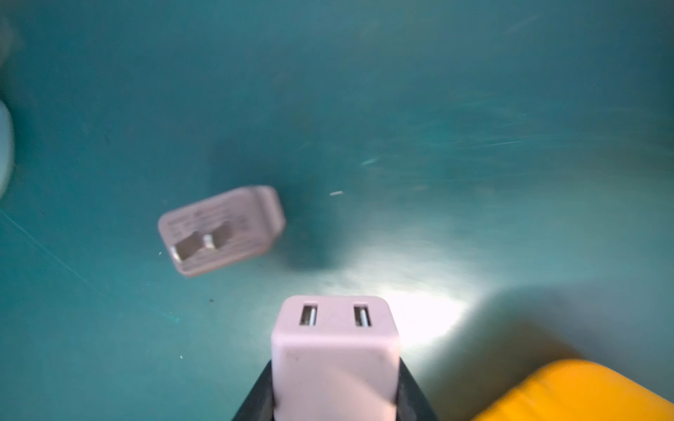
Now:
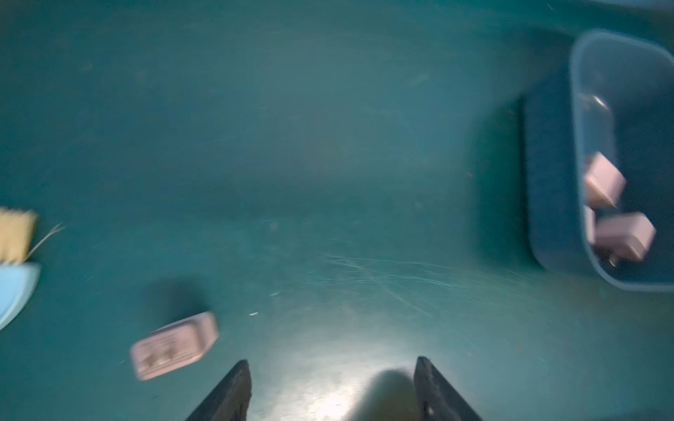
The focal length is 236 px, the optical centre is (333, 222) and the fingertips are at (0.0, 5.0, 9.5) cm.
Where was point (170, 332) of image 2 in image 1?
[217, 203]
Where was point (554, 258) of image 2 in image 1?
out of view
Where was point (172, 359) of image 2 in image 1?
[225, 247]
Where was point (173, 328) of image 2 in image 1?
[220, 197]
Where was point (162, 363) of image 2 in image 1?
[210, 252]
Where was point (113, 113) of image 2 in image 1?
out of view
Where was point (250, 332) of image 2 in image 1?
[331, 221]
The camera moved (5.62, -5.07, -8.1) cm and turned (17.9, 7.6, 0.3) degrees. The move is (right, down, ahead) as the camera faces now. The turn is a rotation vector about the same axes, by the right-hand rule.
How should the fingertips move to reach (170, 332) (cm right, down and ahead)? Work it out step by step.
In image 1: (217, 203)
Lens distortion: small, but non-square pixels can throw off triangulation
Estimated depth ~ 16.4 cm
Right of the camera ~ -11.4 cm
Down from the camera ~ 7.1 cm
Offset = (right, down, depth) - fingertips = (-11.4, 7.1, 16.4) - (0.0, 5.0, 9.5) = (-11.4, 2.1, 6.9) cm
Between the fingers? no
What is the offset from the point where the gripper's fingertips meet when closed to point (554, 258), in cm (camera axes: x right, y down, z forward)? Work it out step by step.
In image 1: out of view, so can't triangulate
Estimated depth ~ 23.8 cm
Right of the camera ~ 22.4 cm
Down from the camera ~ 3.3 cm
Offset = (right, down, depth) - fingertips = (22.4, 3.3, 23.8) - (0.0, 5.0, 9.5) = (22.4, -1.7, 14.3) cm
Between the fingers? no
